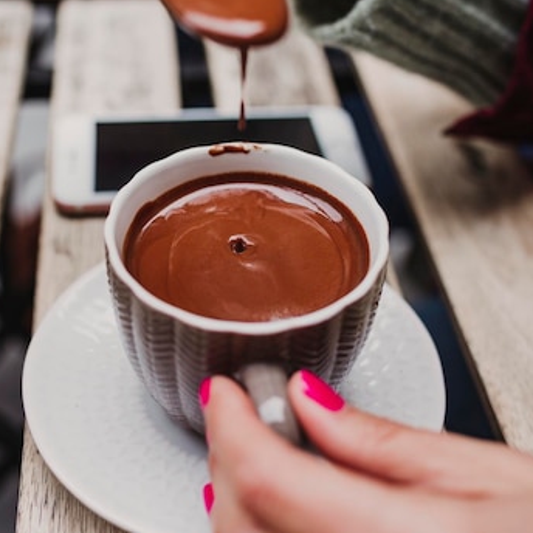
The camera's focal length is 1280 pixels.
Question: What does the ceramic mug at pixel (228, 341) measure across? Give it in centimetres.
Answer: 9.3 centimetres.

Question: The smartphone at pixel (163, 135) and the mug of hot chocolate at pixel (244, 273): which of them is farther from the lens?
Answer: The smartphone.

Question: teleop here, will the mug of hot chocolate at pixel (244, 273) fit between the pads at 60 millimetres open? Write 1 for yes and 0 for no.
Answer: 0

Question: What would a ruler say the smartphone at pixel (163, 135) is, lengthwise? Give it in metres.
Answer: 0.135 metres.

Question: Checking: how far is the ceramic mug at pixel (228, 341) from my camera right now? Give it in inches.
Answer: 15.2 inches.

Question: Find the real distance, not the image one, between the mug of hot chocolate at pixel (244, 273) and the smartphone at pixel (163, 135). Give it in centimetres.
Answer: 15.9 centimetres.

